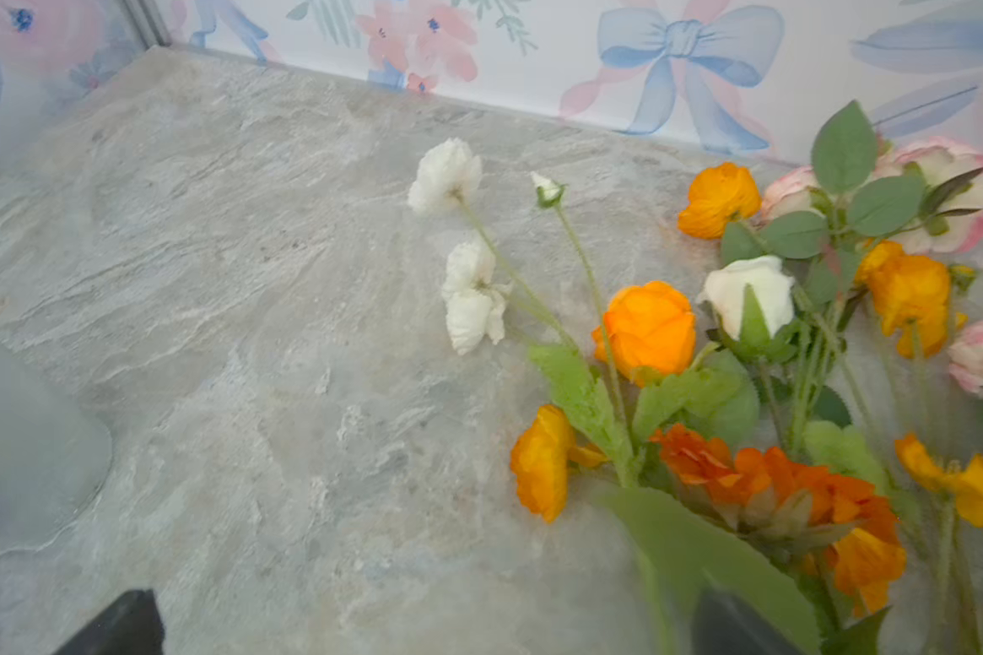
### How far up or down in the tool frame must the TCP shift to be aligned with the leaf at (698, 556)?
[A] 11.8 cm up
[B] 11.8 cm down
[B]

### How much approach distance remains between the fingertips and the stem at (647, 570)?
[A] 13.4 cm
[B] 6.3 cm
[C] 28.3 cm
[A]

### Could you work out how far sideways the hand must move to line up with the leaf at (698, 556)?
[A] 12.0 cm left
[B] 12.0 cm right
[B]

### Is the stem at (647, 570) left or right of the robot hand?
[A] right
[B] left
[A]

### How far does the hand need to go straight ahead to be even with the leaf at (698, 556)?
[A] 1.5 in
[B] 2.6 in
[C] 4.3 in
[C]

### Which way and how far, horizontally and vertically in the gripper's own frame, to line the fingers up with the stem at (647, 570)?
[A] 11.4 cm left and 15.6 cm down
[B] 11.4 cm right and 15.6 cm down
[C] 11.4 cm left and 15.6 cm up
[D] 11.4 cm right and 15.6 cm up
[B]

